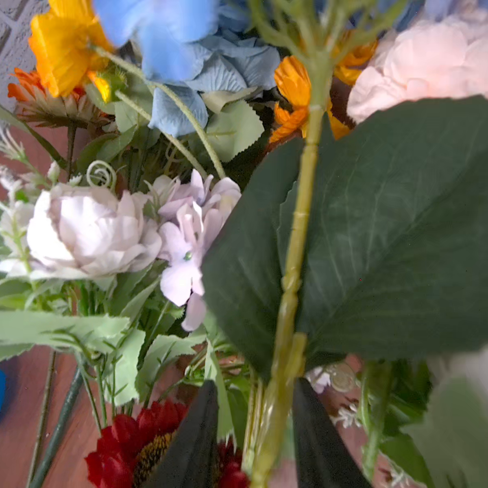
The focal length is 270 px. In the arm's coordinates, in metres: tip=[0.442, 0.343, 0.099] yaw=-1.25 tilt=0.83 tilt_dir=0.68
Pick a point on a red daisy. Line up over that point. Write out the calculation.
Red daisy: pixel (133, 443)
Spot straight below the gripper: (260, 389)
Offset right in the picture ≈ -0.090 m
Offset up in the picture ≈ -0.037 m
Picture right, in the arm's axes = (cos(yaw), sin(yaw)) = (cos(-1.25), sin(-1.25)) = (0.315, -0.949)
Picture up, in the arm's axes = (-sin(yaw), cos(yaw)) = (0.949, 0.315)
Move = offset right × picture right + offset up × picture up = -0.090 × (0.315, -0.949) + (-0.037) × (0.949, 0.315) = (-0.063, 0.074) m
Goal = tip + move = (0.442, 0.343) + (-0.063, 0.074) = (0.379, 0.417) m
Distance to move = √((-0.063)² + 0.074²) = 0.097 m
Lined up already (within 0.02 m)? 0.097 ≥ 0.02, so no
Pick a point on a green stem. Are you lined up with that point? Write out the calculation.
Green stem: pixel (377, 382)
Spot straight below the gripper: (260, 389)
Offset right in the picture ≈ 0.042 m
Offset up in the picture ≈ -0.002 m
Picture right, in the arm's axes = (cos(yaw), sin(yaw)) = (cos(-1.25), sin(-1.25)) = (0.315, -0.949)
Picture up, in the arm's axes = (-sin(yaw), cos(yaw)) = (0.949, 0.315)
Move = offset right × picture right + offset up × picture up = 0.042 × (0.315, -0.949) + (-0.002) × (0.949, 0.315) = (0.011, -0.040) m
Goal = tip + move = (0.442, 0.343) + (0.011, -0.040) = (0.453, 0.303) m
Distance to move = √(0.011² + (-0.040)²) = 0.041 m
Lined up (within 0.02 m)? 0.041 ≥ 0.02, so no
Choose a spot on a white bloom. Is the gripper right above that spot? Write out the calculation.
White bloom: pixel (90, 236)
Spot straight below the gripper: (260, 389)
Offset right in the picture ≈ -0.056 m
Offset up in the picture ≈ 0.052 m
Picture right, in the arm's axes = (cos(yaw), sin(yaw)) = (cos(-1.25), sin(-1.25)) = (0.315, -0.949)
Picture up, in the arm's axes = (-sin(yaw), cos(yaw)) = (0.949, 0.315)
Move = offset right × picture right + offset up × picture up = -0.056 × (0.315, -0.949) + 0.052 × (0.949, 0.315) = (0.032, 0.070) m
Goal = tip + move = (0.442, 0.343) + (0.032, 0.070) = (0.474, 0.413) m
Distance to move = √(0.032² + 0.070²) = 0.077 m
Lined up (within 0.02 m)? 0.077 ≥ 0.02, so no
